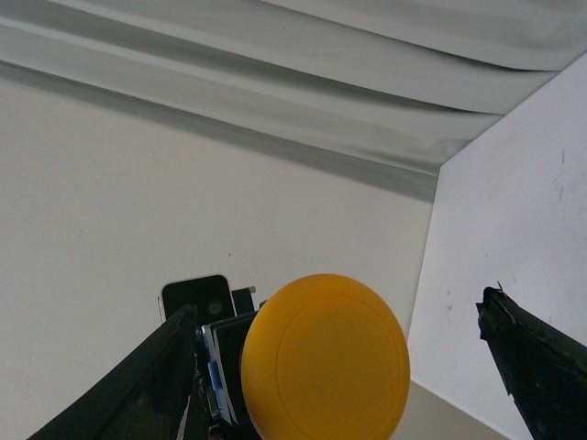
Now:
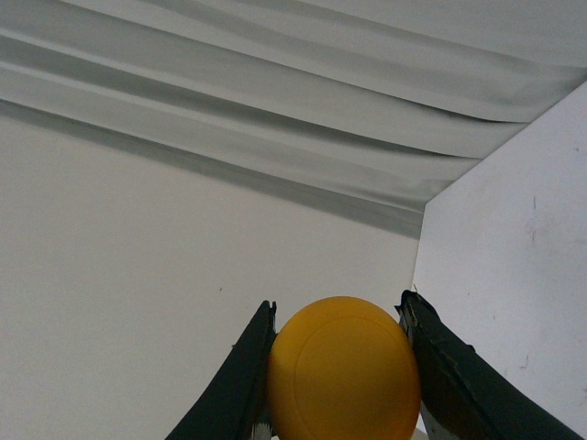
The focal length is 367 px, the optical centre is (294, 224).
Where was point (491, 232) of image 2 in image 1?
[512, 191]
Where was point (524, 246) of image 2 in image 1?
[549, 204]
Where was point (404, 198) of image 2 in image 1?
[419, 160]
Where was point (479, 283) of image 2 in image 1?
[497, 245]
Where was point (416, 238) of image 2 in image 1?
[430, 202]
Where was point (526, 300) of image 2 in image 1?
[550, 260]
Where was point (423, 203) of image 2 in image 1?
[438, 165]
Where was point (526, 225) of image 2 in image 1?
[552, 182]
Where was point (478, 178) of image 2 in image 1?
[499, 135]
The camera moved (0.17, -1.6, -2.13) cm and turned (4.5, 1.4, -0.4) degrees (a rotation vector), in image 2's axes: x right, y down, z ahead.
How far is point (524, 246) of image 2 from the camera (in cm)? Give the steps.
In image 1: (549, 204)
Lens distortion: small
Corrected for the turn = (549, 204) rotated by (-4.5, -1.4, 0.4) degrees = (536, 235)
Disparity in x = 536 - 524 = 12 px
Pixels from centre = 536 - 294 = 242 px
Depth = (focal length * move right - pixels from centre * move ahead) / disparity = (367 * 0.17 - 242 * (-2.13)) / 12 = (62.39 - (-515.46)) / 12 = 577.85 / 12 = 48.2 cm
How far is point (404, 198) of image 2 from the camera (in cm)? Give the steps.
In image 1: (419, 160)
Lens distortion: small
Corrected for the turn = (419, 160) rotated by (-4.5, -1.4, 0.4) degrees = (408, 191)
Disparity in y = 191 - 198 = -7 px, too small to triangulate
Depth by eye ≈ 81.1 cm
